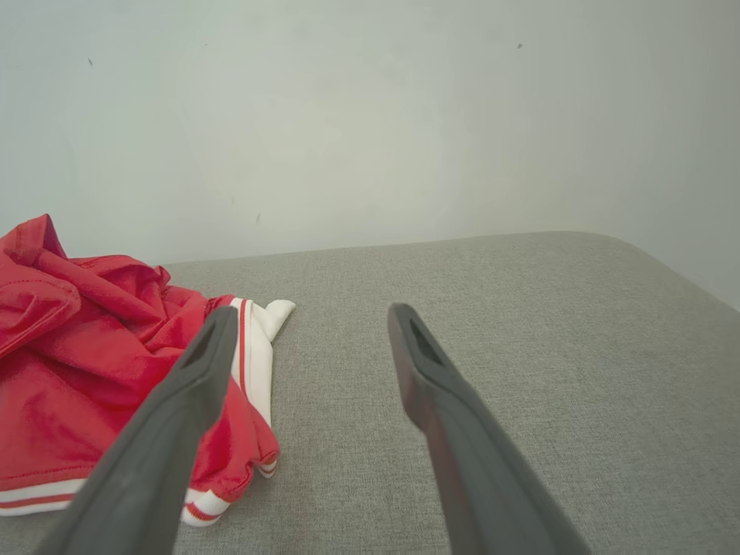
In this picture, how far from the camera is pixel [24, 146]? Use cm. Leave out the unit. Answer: 52.3
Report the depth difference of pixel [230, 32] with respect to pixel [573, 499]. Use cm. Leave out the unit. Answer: 30.2
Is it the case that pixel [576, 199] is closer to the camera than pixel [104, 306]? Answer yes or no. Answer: no
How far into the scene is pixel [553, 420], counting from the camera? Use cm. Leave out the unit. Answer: 22.9
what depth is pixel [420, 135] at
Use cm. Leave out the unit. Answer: 56.7
